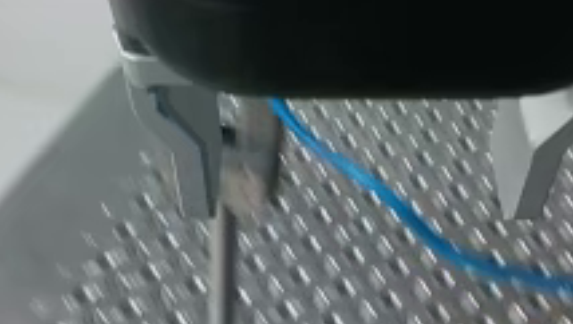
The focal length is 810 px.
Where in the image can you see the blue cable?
(526, 279)

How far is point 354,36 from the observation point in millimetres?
88

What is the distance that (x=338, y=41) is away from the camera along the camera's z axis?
0.088 metres

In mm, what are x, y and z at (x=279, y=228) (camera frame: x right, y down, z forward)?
(-3, 31, 373)

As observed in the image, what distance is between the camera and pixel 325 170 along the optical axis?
409 millimetres

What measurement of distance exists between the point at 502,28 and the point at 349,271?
10.80 inches

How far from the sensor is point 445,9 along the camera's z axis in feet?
0.281

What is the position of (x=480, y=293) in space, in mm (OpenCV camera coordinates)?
(84, 57, 350)

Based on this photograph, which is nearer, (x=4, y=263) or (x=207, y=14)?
(x=207, y=14)

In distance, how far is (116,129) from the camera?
1.382 ft

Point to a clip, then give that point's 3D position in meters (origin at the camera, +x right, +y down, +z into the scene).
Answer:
(253,164), at (-0.009, 0.001, 0.216)

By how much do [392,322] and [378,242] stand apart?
0.155 feet

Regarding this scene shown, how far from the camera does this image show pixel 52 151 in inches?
15.96

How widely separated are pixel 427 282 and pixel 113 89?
0.205 metres

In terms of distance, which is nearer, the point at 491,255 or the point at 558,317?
the point at 558,317

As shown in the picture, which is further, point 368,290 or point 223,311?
point 368,290

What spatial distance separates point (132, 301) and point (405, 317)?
0.370 feet

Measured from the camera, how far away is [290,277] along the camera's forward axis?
1.153 feet

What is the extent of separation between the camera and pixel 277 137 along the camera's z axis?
0.215 meters
